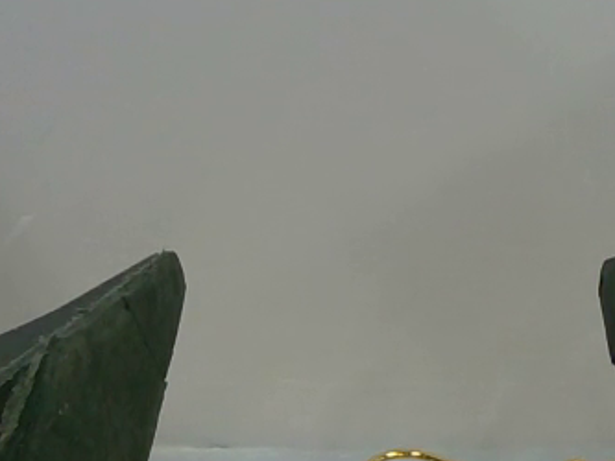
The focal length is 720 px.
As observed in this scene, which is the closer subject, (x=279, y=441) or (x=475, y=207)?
(x=475, y=207)

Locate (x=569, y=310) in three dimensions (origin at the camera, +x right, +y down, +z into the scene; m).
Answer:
(0.224, 0.069, 0.602)

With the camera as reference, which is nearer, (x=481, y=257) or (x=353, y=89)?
(x=353, y=89)

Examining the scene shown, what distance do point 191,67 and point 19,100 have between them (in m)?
0.109

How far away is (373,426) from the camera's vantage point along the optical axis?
67.7 centimetres

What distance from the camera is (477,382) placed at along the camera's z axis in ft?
2.131

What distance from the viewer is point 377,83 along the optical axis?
0.469 m

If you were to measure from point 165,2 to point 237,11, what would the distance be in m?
0.042

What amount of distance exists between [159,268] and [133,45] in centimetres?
33.7

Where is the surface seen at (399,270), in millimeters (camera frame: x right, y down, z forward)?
(73, 31, 568)

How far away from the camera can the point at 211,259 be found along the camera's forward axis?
0.551 m

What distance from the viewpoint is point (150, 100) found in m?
0.471

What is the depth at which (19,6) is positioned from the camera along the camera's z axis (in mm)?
429

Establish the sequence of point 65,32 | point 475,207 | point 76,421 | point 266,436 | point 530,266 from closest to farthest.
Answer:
1. point 76,421
2. point 65,32
3. point 475,207
4. point 530,266
5. point 266,436

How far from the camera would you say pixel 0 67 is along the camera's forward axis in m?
0.452

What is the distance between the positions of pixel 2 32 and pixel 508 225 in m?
0.369

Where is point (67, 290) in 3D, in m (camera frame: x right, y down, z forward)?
(-0.177, 0.044, 0.562)

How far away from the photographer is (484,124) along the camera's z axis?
49.0cm

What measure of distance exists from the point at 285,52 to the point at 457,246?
8.15 inches

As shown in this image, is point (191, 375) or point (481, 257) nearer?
point (481, 257)

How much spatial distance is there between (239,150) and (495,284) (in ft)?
0.783

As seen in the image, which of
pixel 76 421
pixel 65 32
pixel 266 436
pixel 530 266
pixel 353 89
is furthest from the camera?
pixel 266 436

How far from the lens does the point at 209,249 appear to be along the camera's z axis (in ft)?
1.793
